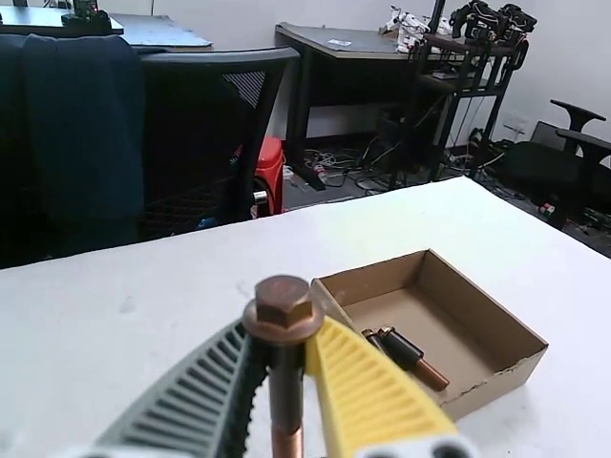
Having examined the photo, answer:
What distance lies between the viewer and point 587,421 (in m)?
0.370

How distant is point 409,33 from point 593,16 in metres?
1.045

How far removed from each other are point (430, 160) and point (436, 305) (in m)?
2.252

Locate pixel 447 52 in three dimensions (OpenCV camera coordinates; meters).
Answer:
(0.813, -1.027, 2.496)

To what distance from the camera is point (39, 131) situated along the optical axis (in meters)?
0.456

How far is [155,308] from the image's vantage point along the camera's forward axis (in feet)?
1.363

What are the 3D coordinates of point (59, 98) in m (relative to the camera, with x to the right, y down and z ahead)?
(-0.255, -0.136, 0.447)

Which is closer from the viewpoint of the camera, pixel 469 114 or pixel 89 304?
pixel 89 304

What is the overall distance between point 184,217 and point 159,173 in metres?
0.130

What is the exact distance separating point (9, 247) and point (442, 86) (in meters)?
2.246

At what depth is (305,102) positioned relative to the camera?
256.0 cm

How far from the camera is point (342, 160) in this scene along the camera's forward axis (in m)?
2.683

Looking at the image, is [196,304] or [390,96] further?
[390,96]

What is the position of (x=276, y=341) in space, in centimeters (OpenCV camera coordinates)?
(-0.7, 2.6, 10.3)

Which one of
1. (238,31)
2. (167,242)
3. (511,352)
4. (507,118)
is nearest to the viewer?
(511,352)

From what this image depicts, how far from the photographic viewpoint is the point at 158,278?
0.452 meters

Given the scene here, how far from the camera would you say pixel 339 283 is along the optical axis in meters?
0.431

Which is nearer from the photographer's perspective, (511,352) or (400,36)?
(511,352)

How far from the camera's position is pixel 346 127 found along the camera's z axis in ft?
9.502

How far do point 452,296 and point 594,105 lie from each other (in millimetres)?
2720

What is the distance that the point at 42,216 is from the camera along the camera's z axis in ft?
1.798

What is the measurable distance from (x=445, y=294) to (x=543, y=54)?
9.476 ft

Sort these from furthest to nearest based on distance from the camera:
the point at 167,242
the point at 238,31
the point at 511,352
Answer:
the point at 238,31 → the point at 167,242 → the point at 511,352
